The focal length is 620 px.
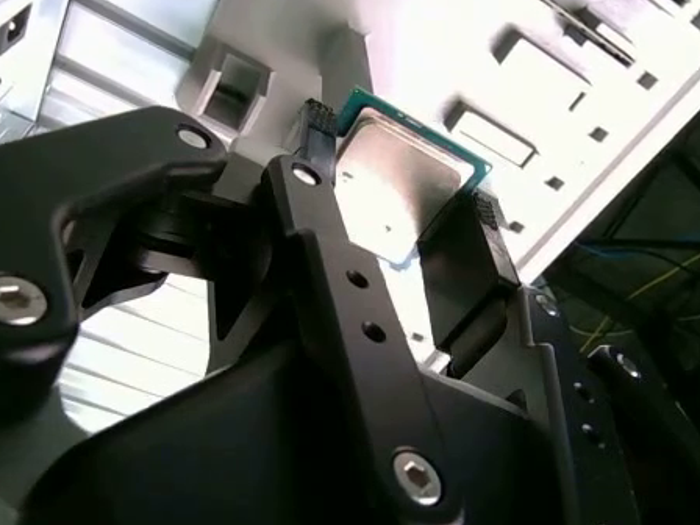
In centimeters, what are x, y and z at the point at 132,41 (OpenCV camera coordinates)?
(-11.8, -12.0, 34.0)

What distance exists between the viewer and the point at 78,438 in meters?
0.068

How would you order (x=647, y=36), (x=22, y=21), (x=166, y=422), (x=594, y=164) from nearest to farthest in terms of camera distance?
1. (x=166, y=422)
2. (x=22, y=21)
3. (x=647, y=36)
4. (x=594, y=164)

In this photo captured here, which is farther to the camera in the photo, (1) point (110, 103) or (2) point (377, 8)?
(1) point (110, 103)

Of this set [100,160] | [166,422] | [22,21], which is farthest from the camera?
[22,21]

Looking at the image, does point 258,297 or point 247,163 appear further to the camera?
point 247,163

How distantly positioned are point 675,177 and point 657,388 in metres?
1.365

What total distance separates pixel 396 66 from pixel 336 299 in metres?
0.290

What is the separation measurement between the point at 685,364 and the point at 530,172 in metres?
1.574

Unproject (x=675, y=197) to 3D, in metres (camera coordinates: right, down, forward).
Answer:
(0.708, -0.140, 1.352)

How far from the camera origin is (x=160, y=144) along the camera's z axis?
103mm

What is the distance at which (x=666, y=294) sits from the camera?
5.045 ft

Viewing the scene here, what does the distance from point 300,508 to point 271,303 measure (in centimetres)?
4.0

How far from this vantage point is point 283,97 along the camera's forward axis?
35.9 centimetres

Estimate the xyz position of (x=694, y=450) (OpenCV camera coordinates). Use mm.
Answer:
(62, 34, 109)

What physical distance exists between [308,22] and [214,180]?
0.252 metres

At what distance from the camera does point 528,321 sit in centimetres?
11.7

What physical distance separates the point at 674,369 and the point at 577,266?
1.094 ft

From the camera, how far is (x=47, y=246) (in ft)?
0.238

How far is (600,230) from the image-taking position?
138.1 centimetres

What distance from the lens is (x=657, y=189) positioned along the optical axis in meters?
1.334

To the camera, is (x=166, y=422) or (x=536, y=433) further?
(x=536, y=433)

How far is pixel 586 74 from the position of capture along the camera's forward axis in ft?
1.172
